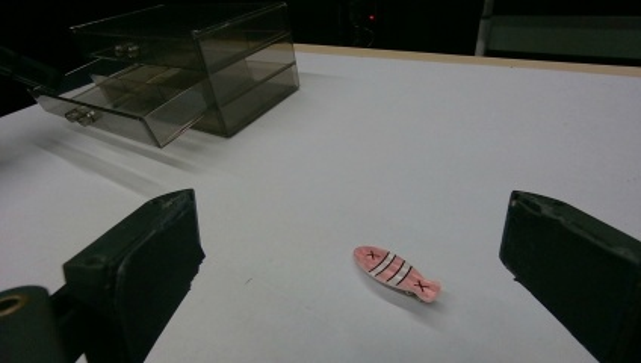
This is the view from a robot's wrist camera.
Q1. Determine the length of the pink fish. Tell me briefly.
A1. About 2.1 inches.

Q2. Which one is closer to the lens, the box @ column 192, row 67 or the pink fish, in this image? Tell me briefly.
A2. The pink fish.

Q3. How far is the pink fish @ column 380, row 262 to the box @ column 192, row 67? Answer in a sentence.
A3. I'd say 9.6 inches.

